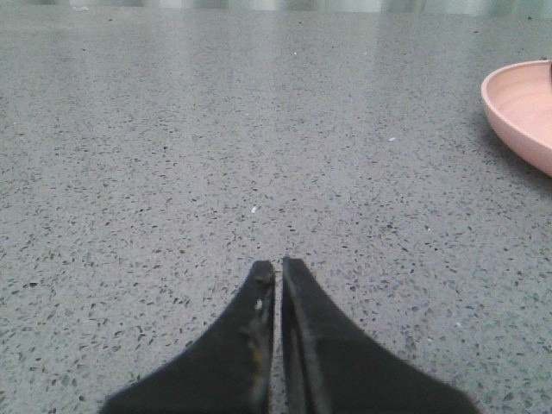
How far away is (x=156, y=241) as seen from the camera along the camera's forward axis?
0.203 metres

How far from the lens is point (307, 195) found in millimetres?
236

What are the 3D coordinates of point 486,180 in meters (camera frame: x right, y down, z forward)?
(0.121, -0.005, 0.247)

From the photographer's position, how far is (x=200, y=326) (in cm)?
16.3

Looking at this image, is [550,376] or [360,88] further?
[360,88]

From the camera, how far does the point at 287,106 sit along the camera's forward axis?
0.339m

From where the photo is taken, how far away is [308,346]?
0.070 meters

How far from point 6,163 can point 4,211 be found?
0.180 feet

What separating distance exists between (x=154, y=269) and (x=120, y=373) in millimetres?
49

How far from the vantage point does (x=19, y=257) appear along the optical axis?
195 millimetres

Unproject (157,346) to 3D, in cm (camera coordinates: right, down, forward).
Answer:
(-4.4, 5.7, 15.6)

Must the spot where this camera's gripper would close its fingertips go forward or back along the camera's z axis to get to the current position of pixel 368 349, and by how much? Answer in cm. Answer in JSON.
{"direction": "back", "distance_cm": 4.7}

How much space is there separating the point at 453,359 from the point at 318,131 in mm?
183

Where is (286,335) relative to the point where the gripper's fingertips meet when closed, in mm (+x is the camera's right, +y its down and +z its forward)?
(3, 1, -17)

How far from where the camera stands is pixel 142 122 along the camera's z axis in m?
0.313

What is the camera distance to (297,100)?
349 mm

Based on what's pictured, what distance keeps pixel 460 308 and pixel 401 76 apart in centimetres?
27.4

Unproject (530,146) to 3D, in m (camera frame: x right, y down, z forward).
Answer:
(0.139, -0.024, 0.234)

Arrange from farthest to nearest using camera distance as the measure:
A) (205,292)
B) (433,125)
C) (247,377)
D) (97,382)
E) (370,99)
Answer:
(370,99)
(433,125)
(205,292)
(97,382)
(247,377)

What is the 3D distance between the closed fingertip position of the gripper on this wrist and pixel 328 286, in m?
0.068

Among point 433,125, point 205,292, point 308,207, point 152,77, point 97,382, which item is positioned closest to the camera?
point 97,382

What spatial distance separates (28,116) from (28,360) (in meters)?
0.227

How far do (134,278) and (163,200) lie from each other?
0.188 feet

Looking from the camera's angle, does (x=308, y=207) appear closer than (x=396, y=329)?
No

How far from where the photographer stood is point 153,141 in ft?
0.946

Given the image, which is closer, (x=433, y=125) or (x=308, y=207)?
(x=308, y=207)

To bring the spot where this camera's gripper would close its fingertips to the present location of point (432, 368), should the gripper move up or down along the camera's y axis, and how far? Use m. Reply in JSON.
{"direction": "down", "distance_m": 0.029}
